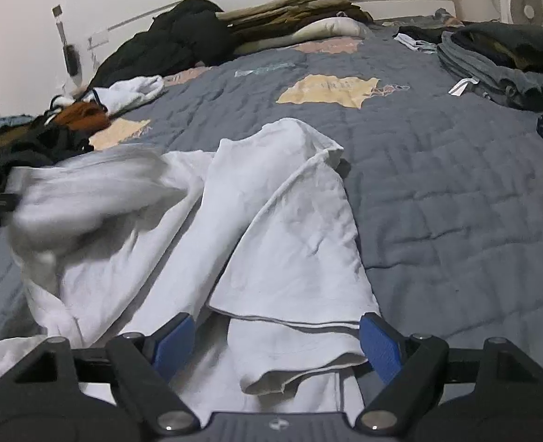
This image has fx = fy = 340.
<question>Estimate the extra distance from the camera to the spot at (517, 90) compared with the crumpled white garment located at (281, 225). In cm, please.</question>
<answer>It's 17.1 cm deeper.</answer>
<question>Estimate the extra distance from the camera to the fan located at (525, 8) compared with the grey quilted bed located at (467, 202). In cm, please.</question>
<answer>It's 72.9 cm deeper.</answer>
<question>Estimate the extra distance from the camera to the spot at (383, 93) compared with the spot at (248, 231). In cm, please.</question>
<answer>It's 34.6 cm deeper.</answer>
<question>Estimate the extra distance from the camera to the spot at (192, 48) compared with the spot at (268, 286). In cm, please.</question>
<answer>It's 96.6 cm deeper.</answer>
